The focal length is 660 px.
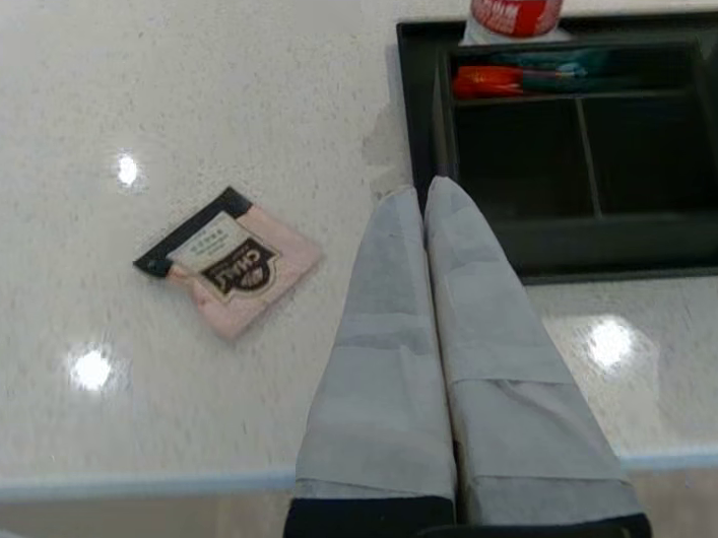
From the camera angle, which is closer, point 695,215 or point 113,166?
point 695,215

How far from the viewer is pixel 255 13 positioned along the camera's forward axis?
0.566 metres

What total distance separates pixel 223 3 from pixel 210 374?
1.130ft

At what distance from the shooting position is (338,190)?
1.538 feet

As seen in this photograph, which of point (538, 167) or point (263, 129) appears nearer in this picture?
point (538, 167)

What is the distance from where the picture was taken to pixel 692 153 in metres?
0.408

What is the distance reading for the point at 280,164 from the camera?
1.579 feet

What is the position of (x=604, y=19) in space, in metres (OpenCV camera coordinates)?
(0.206, -0.210, 0.549)

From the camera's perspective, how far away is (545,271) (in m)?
0.417

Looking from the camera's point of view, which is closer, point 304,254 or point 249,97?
point 304,254

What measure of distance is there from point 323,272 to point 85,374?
0.158 meters

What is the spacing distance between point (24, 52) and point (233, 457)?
39.1 centimetres

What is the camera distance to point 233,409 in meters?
0.393

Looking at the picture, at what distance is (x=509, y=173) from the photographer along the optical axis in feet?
1.448

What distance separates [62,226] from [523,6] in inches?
13.61

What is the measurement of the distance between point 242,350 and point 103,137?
21.1cm

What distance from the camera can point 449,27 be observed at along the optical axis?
0.536m

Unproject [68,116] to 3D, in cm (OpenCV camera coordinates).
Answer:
(-22.6, -11.9, 50.8)

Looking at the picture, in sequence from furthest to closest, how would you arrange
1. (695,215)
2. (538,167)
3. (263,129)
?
(263,129), (538,167), (695,215)

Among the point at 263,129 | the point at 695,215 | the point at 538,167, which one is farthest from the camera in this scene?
the point at 263,129

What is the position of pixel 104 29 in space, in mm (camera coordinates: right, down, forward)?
(-219, -205, 559)

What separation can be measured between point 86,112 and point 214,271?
19.3 cm

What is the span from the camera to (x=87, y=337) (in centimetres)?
41.6
